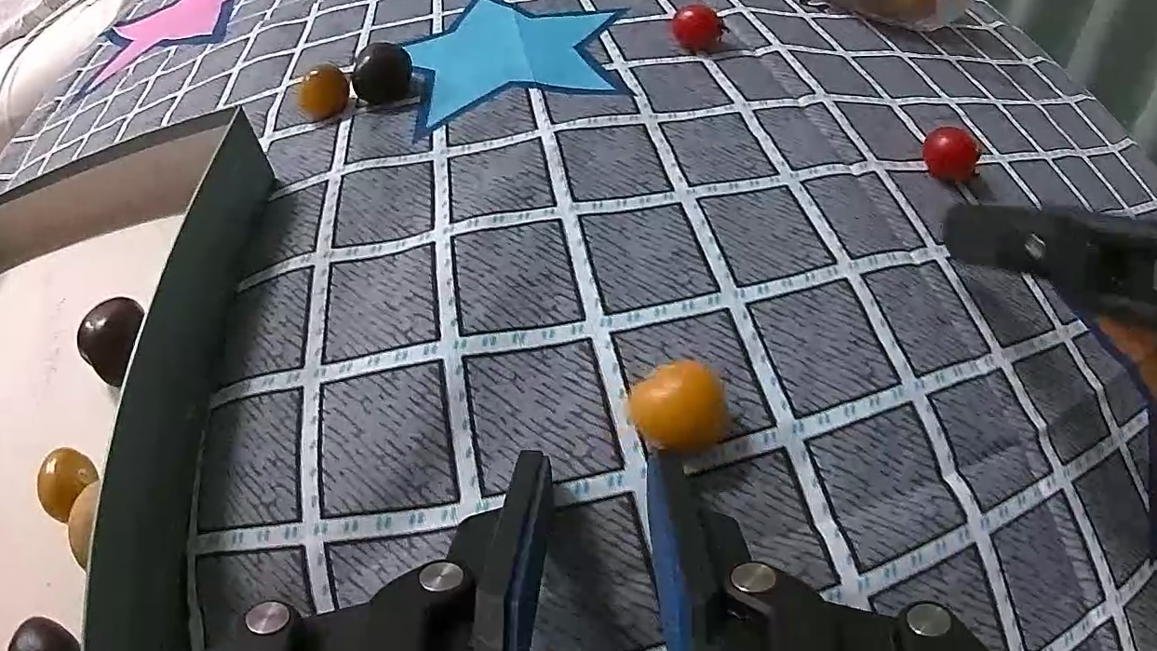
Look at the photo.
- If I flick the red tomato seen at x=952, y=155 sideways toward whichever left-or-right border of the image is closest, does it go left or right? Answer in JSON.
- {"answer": "right"}
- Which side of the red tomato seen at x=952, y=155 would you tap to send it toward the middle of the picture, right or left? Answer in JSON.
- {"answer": "right"}
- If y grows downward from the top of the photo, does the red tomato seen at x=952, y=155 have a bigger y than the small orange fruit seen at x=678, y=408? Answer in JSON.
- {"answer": "no"}
